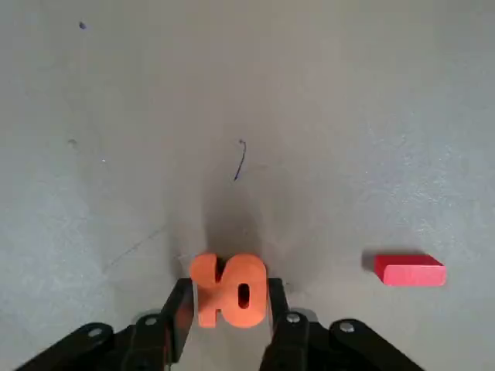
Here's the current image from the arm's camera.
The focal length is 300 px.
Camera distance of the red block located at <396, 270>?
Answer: Somewhere near 15.2 cm.
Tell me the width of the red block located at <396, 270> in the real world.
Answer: 1.6 cm, roughly.
